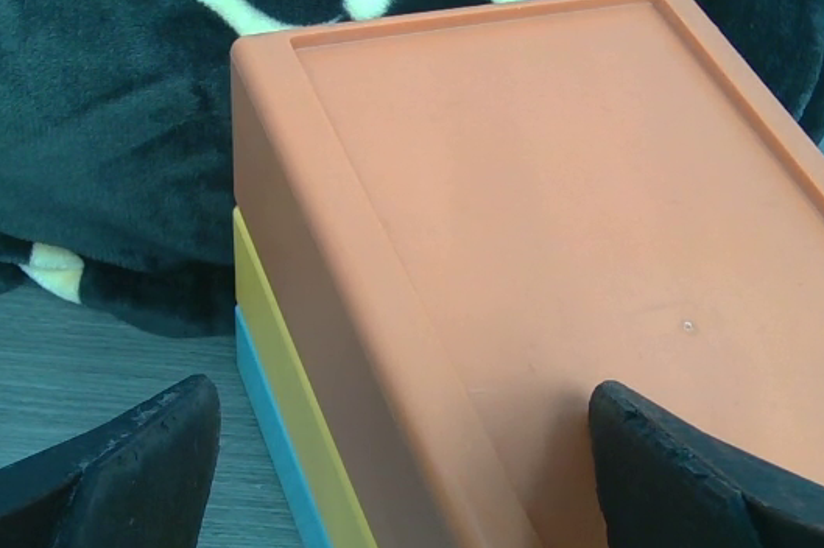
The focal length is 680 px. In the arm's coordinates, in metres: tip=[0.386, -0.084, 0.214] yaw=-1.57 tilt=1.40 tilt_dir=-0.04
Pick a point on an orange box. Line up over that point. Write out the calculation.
Orange box: at (552, 215)
Where the gripper would land: (396, 397)
Offset right in the picture ≈ 0.038 m
Offset up in the picture ≈ 0.050 m
Picture right, in the arm's axes = (cos(yaw), sin(yaw)) = (cos(-1.57), sin(-1.57)) = (0.001, -1.000)
Picture up, in the arm's axes = (-sin(yaw), cos(yaw)) = (1.000, 0.001)
Move = offset right × picture right + offset up × picture up = 0.038 × (0.001, -1.000) + 0.050 × (1.000, 0.001) = (0.050, -0.038) m
New position = tip + move = (0.386, -0.084) + (0.050, -0.038) = (0.436, -0.122) m
Distance to move = √(0.050² + (-0.038)²) = 0.063 m
Lined up to begin with (within 0.02 m)? 0.063 ≥ 0.02, so no
